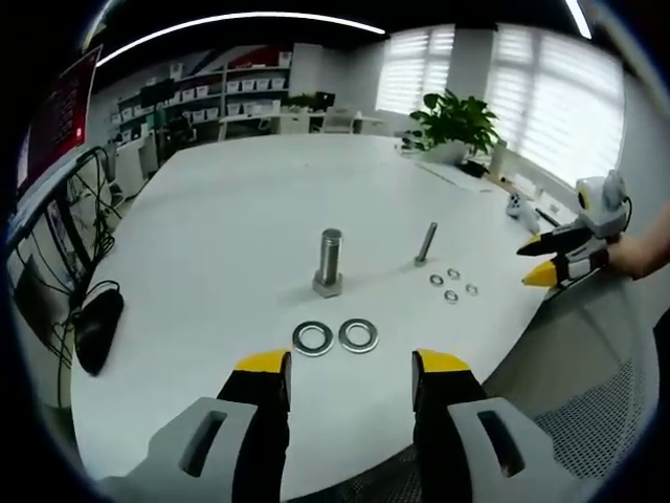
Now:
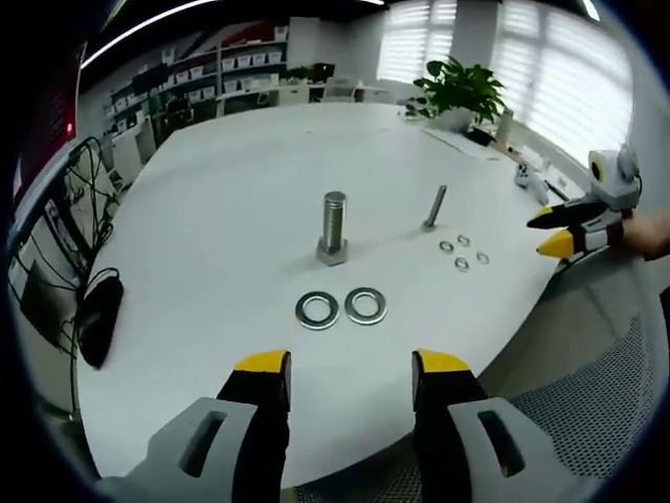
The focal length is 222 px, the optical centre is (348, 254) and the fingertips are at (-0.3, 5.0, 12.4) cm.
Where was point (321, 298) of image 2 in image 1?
[316, 327]
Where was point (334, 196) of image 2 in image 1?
[331, 233]
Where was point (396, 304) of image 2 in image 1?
[387, 335]
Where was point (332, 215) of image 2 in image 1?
[328, 251]
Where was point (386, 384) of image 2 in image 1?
[380, 404]
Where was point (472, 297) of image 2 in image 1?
[461, 327]
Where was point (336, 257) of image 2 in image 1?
[331, 289]
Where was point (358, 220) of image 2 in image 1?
[353, 254]
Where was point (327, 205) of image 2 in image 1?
[323, 242]
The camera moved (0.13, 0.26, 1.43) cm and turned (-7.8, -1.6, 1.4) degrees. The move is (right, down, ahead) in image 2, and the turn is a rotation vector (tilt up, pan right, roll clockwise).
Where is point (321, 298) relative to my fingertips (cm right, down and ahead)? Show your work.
Same point in image 1: (316, 327)
Lens distortion: small
Without the rotation = (316, 327) rotated by (7.8, 1.6, -1.4) degrees = (325, 295)
Disparity in x = 325 - 321 = 4 px, too small to triangulate
Depth ≈ 19.0 cm
Right of the camera = (x - centre x) · depth / focal length = (321 - 348) · 19.0 / 222 = -2.3 cm
Down from the camera = (y - centre y) · depth / focal length = (298 - 254) · 19.0 / 222 = 3.8 cm
From the fingertips = (right, down, depth) - fingertips = (-2.3, 3.8, 19.0) - (-0.3, 5.0, 12.4) = (-2.0, -1.2, 6.6) cm
Is that point where the fingertips would close? no
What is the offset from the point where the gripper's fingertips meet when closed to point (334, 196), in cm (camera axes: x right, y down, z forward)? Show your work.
Same point in image 1: (331, 233)
Lens distortion: small
Without the rotation = (331, 233) rotated by (7.8, 1.6, -1.4) degrees = (336, 202)
Disparity in y = 202 - 196 = 6 px, too small to triangulate
Depth ≈ 17.9 cm
Right of the camera = (x - centre x) · depth / focal length = (334 - 348) · 17.9 / 222 = -1.1 cm
Down from the camera = (y - centre y) · depth / focal length = (196 - 254) · 17.9 / 222 = -4.7 cm
From the fingertips = (right, down, depth) - fingertips = (-1.1, -4.7, 17.9) - (-0.3, 5.0, 12.4) = (-0.8, -9.7, 5.5) cm
Is that point where the fingertips would close? no
